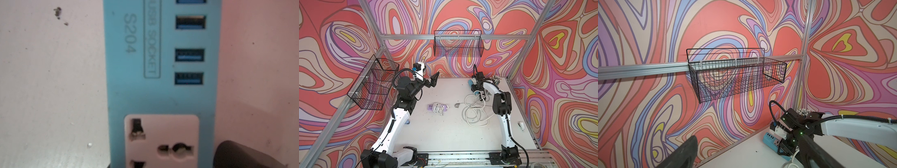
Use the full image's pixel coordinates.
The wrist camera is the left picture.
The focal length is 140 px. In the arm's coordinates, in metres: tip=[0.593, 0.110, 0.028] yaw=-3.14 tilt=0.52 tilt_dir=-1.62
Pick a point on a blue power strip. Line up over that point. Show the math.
Blue power strip: pixel (160, 49)
Spot straight below the gripper: (159, 152)
Error right in the image ≈ -0.002 m
Error up in the image ≈ 0.061 m
Image right, in the arm's axes = (cos(yaw), sin(yaw)) = (cos(-3.14), sin(-3.14)) = (-1.000, -0.002)
Image up, in the arm's axes = (-sin(yaw), cos(yaw)) = (0.002, -1.000)
Move = error right · image right + error up · image up = -0.002 · (-1.000, -0.002) + 0.061 · (0.002, -1.000) = (0.002, -0.061) m
Target = tip + move = (0.593, 0.110) + (0.002, -0.061) = (0.595, 0.049) m
Length of the move = √(0.002² + (-0.061)²) = 0.061 m
Lined up already (within 0.02 m)? 0.061 ≥ 0.02, so no
